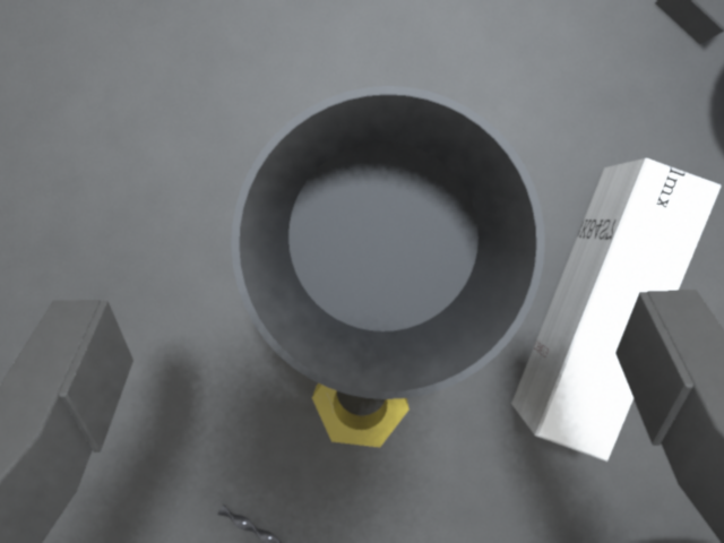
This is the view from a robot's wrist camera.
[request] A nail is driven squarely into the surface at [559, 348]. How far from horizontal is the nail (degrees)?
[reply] 0°
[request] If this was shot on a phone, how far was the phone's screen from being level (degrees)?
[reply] 5°
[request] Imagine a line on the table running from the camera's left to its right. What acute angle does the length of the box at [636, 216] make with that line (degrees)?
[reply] 70°
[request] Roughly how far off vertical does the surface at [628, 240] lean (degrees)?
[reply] 90°
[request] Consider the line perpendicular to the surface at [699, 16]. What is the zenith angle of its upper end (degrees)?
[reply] 89°
